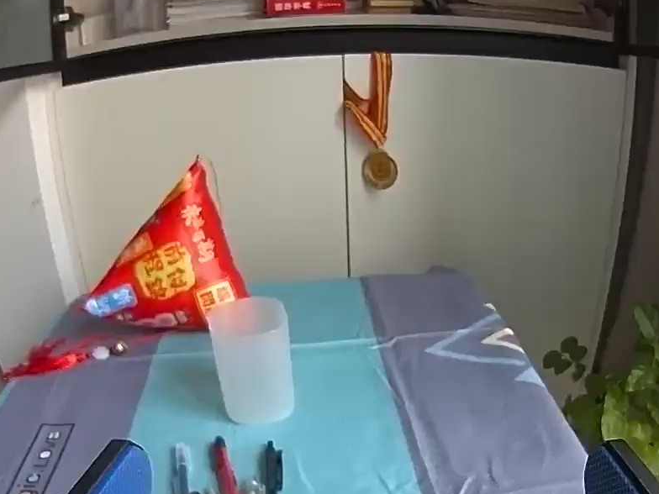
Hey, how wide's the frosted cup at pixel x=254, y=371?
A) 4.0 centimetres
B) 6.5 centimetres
B
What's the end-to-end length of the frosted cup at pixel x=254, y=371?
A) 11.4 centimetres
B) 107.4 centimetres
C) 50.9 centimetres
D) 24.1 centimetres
A
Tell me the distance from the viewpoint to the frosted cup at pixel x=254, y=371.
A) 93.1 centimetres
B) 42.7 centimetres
B
